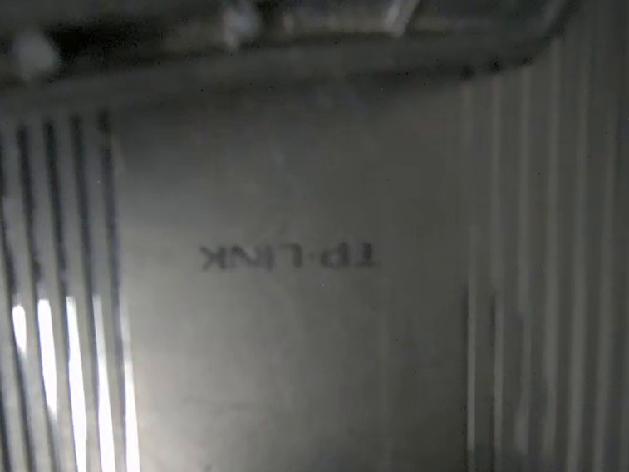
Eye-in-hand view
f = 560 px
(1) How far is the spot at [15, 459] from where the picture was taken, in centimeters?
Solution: about 7.2 centimeters
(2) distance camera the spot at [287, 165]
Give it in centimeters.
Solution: about 6.9 centimeters
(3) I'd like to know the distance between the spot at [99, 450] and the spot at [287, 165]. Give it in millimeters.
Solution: about 40 millimeters
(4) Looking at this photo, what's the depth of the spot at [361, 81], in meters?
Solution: about 0.069 meters
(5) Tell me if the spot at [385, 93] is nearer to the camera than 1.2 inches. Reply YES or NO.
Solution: NO
